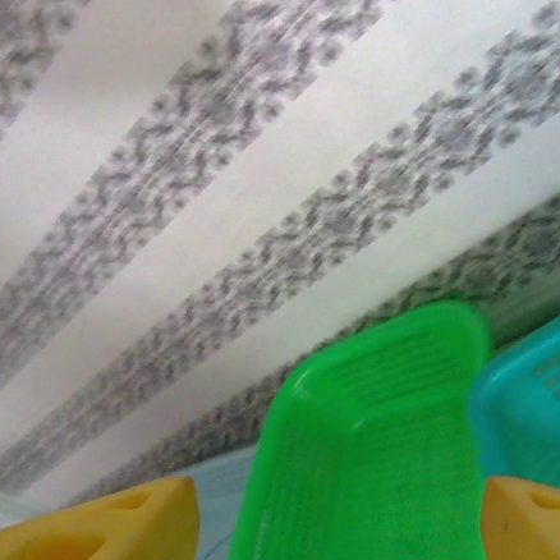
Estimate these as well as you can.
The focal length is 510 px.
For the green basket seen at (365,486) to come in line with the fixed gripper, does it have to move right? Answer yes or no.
No
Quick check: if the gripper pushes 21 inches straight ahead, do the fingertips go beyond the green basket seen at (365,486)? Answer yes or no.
Yes
